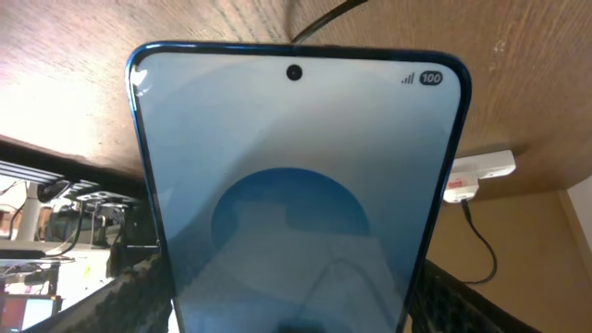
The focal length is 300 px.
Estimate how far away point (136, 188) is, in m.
0.50
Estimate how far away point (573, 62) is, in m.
0.25
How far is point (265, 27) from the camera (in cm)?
19.6
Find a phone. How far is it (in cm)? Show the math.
Pixel: (299, 135)
Opposite edges: (147, 185), (441, 194)
Size in pixels = √((441 − 147)² + (194 − 185)²) = 294 px
True size ≈ 7.1 cm
Depth = focal length × true size ÷ size in pixels = 300 × 7.1 ÷ 294 = 7.2 cm
